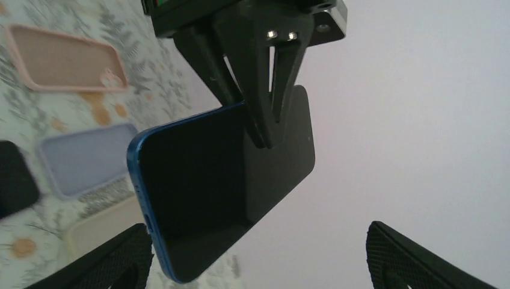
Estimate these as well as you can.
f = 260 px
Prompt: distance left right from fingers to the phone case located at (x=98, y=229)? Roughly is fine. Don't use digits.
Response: Left two hundred eight millimetres

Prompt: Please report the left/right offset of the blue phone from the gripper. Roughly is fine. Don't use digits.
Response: Left twenty-four millimetres

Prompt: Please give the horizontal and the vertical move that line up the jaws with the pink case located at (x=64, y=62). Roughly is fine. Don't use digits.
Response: Left two hundred sixty millimetres / up twenty-seven millimetres

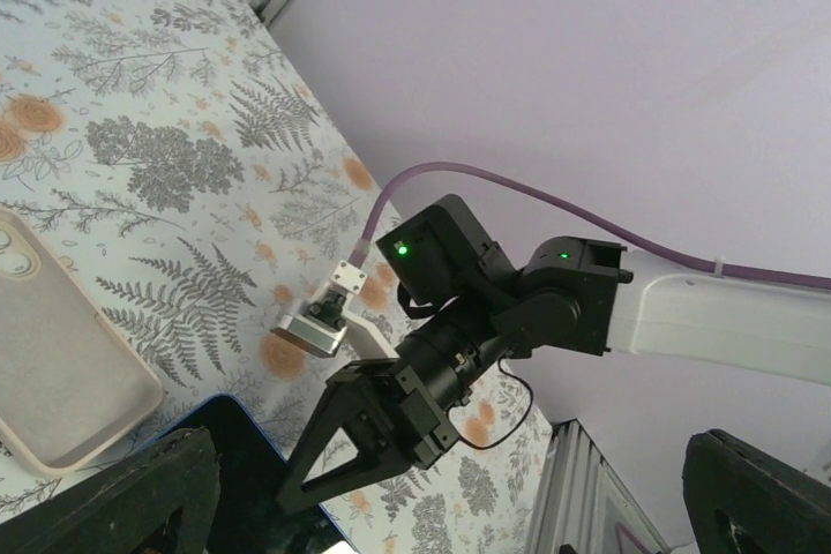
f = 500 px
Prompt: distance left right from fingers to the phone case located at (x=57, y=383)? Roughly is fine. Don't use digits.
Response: Left two hundred eighteen millimetres

